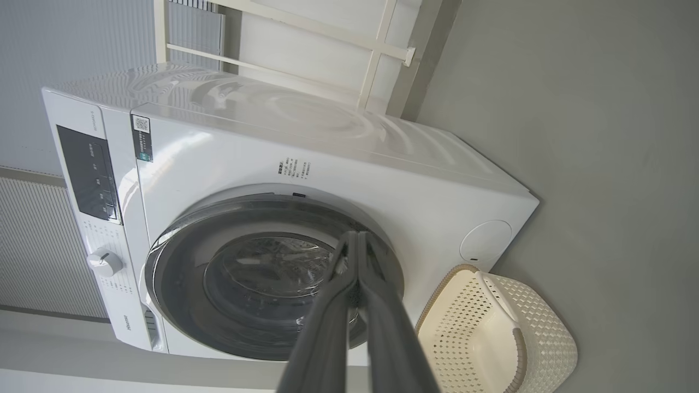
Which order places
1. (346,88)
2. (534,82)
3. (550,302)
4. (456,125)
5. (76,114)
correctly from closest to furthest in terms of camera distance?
(76,114) → (550,302) → (534,82) → (456,125) → (346,88)

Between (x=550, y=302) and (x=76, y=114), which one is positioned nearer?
(x=76, y=114)

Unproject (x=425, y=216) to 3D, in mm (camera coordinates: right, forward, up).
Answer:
(135, 470, -31)

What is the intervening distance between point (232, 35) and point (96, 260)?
33.38 inches

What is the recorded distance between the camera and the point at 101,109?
0.337 m

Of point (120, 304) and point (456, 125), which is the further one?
point (456, 125)

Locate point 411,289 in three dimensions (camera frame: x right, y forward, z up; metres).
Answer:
(0.134, 0.578, -0.197)

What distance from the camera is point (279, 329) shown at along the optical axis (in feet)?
1.958

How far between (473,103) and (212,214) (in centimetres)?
72.0

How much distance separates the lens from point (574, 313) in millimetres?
408

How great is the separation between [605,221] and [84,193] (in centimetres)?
79.9

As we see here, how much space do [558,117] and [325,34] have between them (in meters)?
0.779

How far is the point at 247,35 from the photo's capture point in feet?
3.089

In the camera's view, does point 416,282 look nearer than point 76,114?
No

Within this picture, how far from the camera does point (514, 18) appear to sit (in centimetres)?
62.9

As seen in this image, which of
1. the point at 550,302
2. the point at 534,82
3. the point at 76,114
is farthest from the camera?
the point at 534,82

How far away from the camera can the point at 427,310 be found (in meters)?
0.586

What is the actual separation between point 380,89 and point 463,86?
397 mm

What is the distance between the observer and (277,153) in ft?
1.247

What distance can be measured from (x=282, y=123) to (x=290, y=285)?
34.5cm

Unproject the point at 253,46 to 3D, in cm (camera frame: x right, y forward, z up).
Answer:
(-35.6, 96.4, 56.3)

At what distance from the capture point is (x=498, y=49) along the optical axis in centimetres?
67.4

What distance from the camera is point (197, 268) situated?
0.466m
